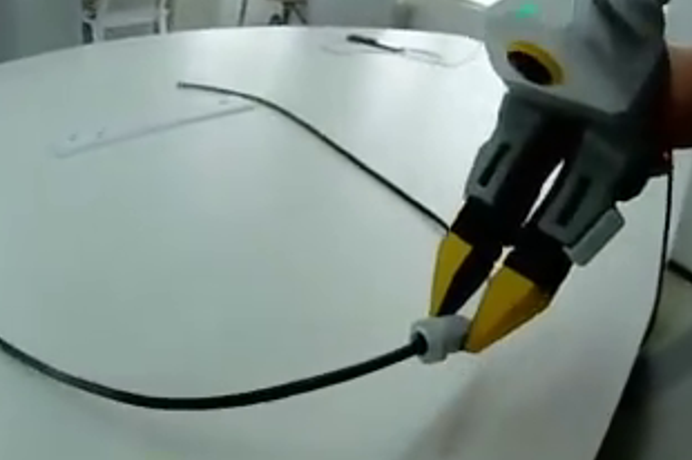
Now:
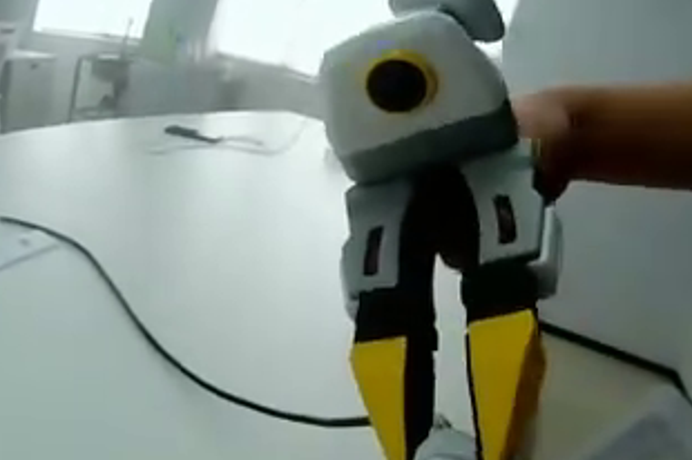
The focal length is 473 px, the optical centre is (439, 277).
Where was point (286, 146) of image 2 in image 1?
[463, 62]
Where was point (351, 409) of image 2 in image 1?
hidden
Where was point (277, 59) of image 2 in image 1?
out of view
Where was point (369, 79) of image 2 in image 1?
moved
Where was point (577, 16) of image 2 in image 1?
out of view
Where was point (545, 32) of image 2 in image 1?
out of view
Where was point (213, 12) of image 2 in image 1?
out of view
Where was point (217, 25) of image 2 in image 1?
out of view
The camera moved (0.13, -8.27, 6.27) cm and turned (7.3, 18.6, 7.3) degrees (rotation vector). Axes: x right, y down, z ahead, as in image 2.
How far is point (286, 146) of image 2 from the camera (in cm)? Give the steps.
In image 1: (463, 62)
Lens distortion: too large to triangulate
Estimated depth ≈ 132.6 cm
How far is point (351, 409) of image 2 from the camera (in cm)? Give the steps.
In image 1: hidden, so can't triangulate
Estimated depth ≈ 40.5 cm
